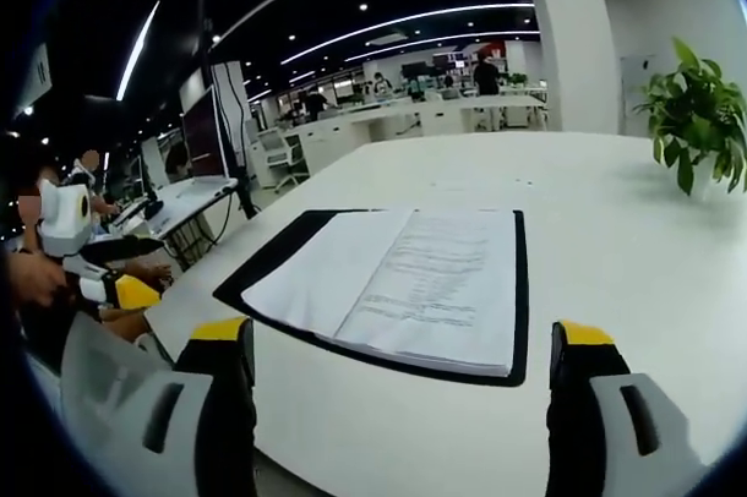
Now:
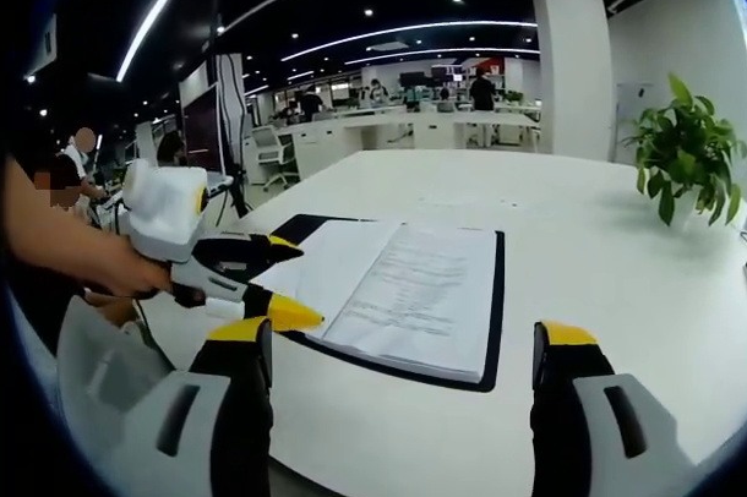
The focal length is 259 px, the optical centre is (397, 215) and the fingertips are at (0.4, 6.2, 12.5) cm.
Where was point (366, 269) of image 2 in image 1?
[379, 261]
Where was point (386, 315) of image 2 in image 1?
[402, 308]
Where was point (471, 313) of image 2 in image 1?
[495, 300]
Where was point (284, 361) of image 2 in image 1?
[296, 364]
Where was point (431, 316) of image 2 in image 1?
[451, 306]
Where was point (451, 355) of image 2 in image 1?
[475, 348]
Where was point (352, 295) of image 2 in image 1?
[365, 289]
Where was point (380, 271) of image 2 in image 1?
[393, 261]
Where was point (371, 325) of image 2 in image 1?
[387, 319]
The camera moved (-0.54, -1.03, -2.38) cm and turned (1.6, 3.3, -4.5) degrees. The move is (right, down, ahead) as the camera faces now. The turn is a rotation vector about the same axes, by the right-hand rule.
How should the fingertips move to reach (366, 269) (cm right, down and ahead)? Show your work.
Same point in image 1: (379, 261)
Lens distortion: small
Corrected for the turn = (379, 261) rotated by (-1.6, -3.3, 4.5) degrees = (360, 267)
Parallax in x = 360 - 366 = -6 px, too small to triangulate
Depth by eye ~ 38.8 cm
Right of the camera ~ -4.7 cm
Down from the camera ~ 8.4 cm
From the fingertips = (right, down, depth) - fingertips = (-4.7, 8.4, 38.8) - (0.4, 6.2, 12.5) = (-5.1, 2.2, 26.3) cm
Between the fingers? no
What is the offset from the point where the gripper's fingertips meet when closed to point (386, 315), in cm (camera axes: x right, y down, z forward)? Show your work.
Same point in image 1: (402, 308)
Lens distortion: small
Corrected for the turn = (402, 308) rotated by (-1.6, -3.3, 4.5) degrees = (379, 316)
Parallax in x = 379 - 386 = -7 px, too small to triangulate
Depth by eye ~ 29.9 cm
Right of the camera ~ -1.3 cm
Down from the camera ~ 12.2 cm
From the fingertips = (right, down, depth) - fingertips = (-1.3, 12.2, 29.9) - (0.4, 6.2, 12.5) = (-1.7, 6.0, 17.4) cm
Between the fingers? no
